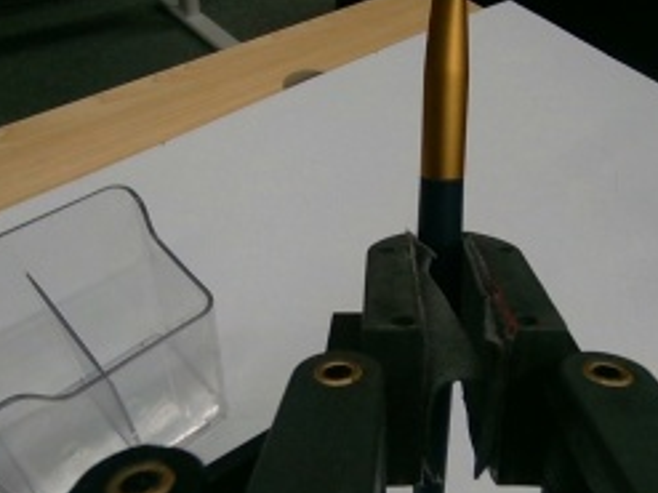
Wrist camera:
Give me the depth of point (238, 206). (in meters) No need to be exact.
That's 0.36 meters.
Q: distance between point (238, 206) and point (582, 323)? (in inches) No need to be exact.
Around 9 inches.
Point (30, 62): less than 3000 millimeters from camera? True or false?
True
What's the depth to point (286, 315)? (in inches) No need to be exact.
It's 12 inches away.
